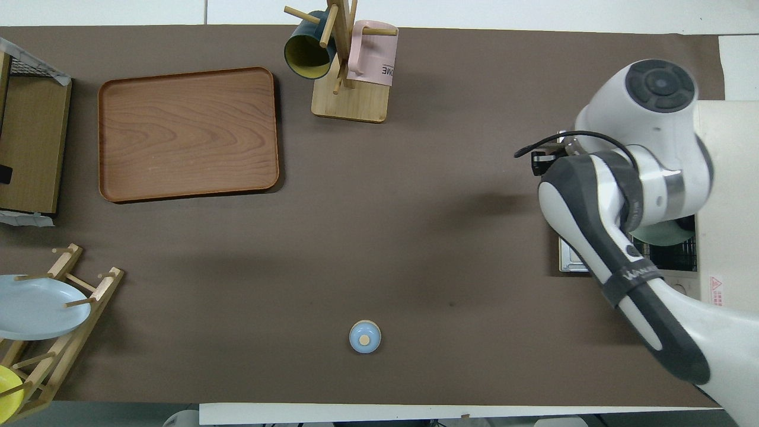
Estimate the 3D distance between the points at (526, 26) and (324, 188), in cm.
56.5
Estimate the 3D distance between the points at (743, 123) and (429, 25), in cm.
59.7
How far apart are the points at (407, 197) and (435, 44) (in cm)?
34.3
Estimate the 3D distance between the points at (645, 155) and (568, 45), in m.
0.562
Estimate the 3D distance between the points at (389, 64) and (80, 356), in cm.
83.2
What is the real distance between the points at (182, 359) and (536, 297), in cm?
73.0
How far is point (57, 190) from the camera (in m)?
0.847
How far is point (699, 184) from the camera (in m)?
0.421
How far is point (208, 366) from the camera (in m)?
0.816
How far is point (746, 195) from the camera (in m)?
0.655
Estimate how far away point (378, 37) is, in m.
0.673
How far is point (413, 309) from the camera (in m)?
0.839
